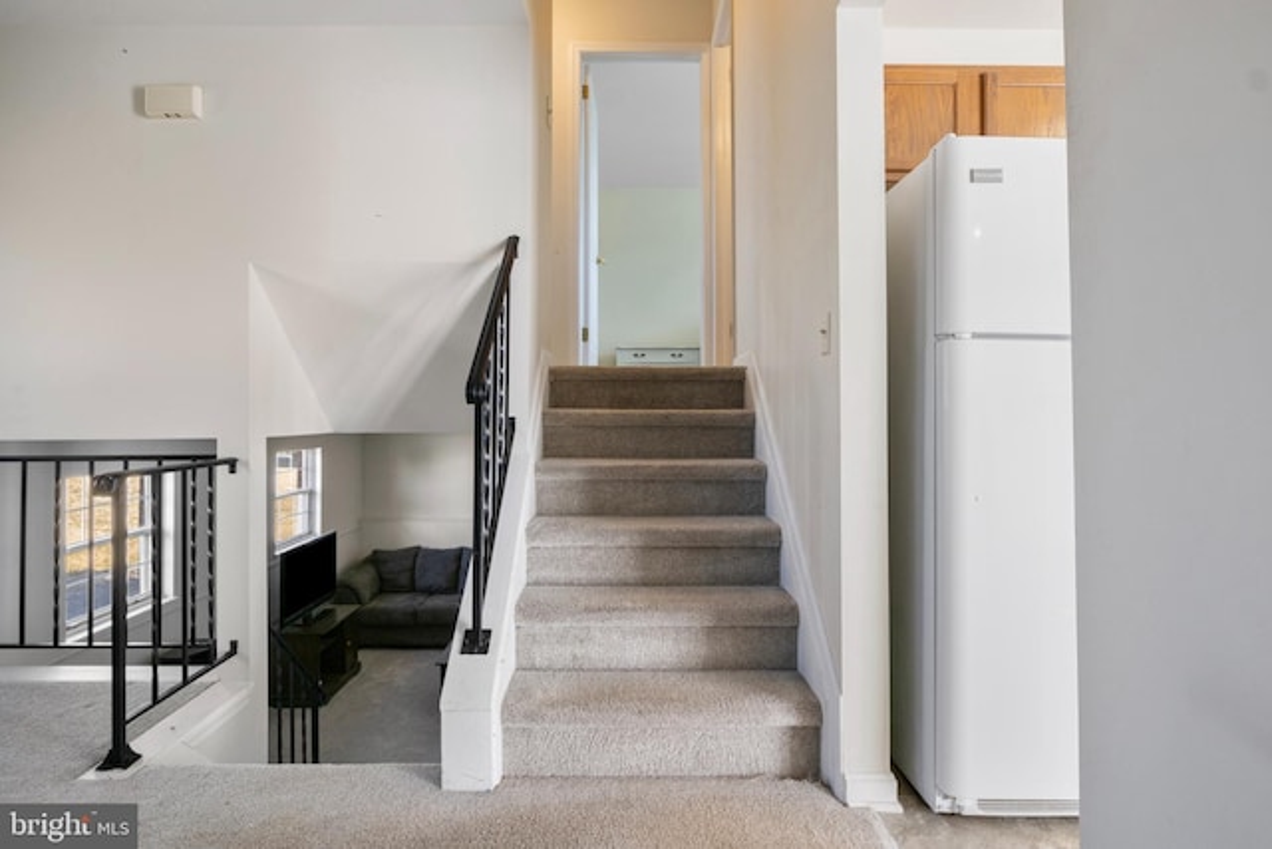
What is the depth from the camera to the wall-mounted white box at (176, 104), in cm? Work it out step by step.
Edges: (141, 101), (203, 101)
Physical size across the line of sight ≈ 24.7 cm
Size in the image = 203 - 141 = 62 px
Focal length ≈ 620 px
Depth = focal length × physical size / size in the image = 620 × 24.7 / 62 = 247.0 cm
